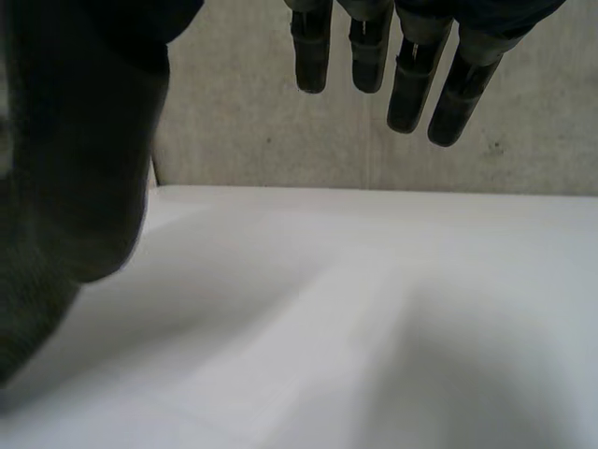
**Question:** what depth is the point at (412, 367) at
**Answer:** 8.7 in, roughly.

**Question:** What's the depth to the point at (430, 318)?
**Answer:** Roughly 10.6 in.

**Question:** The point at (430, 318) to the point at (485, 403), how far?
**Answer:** They're about 3.1 in apart.

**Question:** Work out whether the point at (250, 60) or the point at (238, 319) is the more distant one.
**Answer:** That would be the point at (250, 60).

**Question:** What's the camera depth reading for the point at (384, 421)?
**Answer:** About 7.3 in from the camera.

